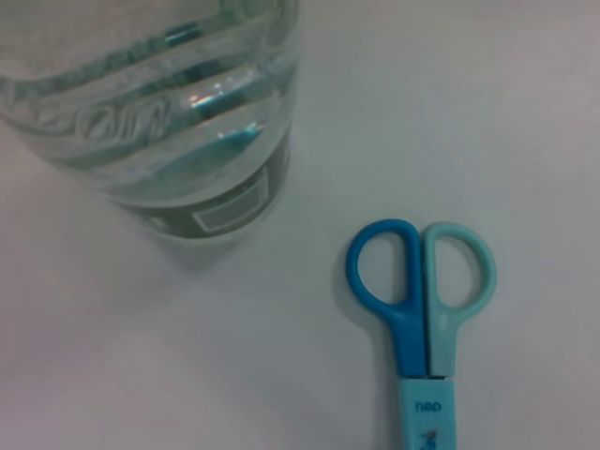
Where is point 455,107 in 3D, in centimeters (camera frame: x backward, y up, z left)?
(-21.7, 4.5, -6.1)

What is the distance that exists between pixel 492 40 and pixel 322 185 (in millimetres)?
87

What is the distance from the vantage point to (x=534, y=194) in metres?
0.21

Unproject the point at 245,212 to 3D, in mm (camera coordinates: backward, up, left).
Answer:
(-163, 4, 14)

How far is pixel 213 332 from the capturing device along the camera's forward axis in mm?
202

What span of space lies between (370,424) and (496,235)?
0.267 feet

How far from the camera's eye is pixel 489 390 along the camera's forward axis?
20.1 cm

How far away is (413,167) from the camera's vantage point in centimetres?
21.3

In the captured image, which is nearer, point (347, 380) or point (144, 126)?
point (144, 126)

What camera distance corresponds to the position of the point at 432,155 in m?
0.21

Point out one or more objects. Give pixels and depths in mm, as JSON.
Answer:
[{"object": "bottle", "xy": [169, 112], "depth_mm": 92}]

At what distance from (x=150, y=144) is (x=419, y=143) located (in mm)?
139

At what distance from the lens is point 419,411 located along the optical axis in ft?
0.64

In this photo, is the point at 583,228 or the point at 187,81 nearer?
the point at 187,81

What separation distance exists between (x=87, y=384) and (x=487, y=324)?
14.1 cm

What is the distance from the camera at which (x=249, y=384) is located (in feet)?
0.65

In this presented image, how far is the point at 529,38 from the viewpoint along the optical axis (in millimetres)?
222

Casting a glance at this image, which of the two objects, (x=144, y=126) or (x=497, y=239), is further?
(x=497, y=239)
